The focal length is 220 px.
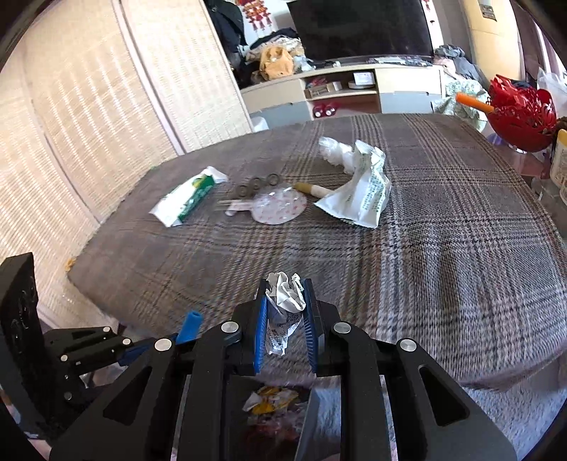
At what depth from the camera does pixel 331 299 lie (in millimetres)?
163

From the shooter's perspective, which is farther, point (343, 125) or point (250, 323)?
point (343, 125)

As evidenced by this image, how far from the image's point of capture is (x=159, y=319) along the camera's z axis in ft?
0.641

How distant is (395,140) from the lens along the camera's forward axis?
31.7 centimetres

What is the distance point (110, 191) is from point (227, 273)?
0.817m

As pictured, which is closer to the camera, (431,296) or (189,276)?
(431,296)

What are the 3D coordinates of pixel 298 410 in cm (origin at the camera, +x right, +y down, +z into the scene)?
(3.3, 37.6, 35.1)

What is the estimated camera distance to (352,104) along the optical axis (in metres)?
1.334

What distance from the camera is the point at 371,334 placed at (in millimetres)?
132

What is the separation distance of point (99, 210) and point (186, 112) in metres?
0.551

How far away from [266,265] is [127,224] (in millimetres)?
400

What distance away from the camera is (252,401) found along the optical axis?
38.0 centimetres

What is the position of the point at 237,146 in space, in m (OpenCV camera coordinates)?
(-0.112, -0.217, 0.506)

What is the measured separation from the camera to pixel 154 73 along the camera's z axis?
56.1 cm

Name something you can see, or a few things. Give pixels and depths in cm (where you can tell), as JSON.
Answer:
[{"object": "bin", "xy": [273, 401], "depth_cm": 37.4}, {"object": "beige stick", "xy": [311, 188], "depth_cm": 26.1}, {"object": "clear dotted lid", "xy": [279, 205]}, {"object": "crumpled white paper receipt", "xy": [285, 301], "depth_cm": 10.1}, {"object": "white wrapper", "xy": [365, 191], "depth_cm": 20.4}, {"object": "plaid tablecloth", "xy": [443, 230], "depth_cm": 16.9}]

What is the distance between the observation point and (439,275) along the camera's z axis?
0.142 metres

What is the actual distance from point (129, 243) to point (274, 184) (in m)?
0.295

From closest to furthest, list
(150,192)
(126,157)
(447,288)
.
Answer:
1. (447,288)
2. (150,192)
3. (126,157)
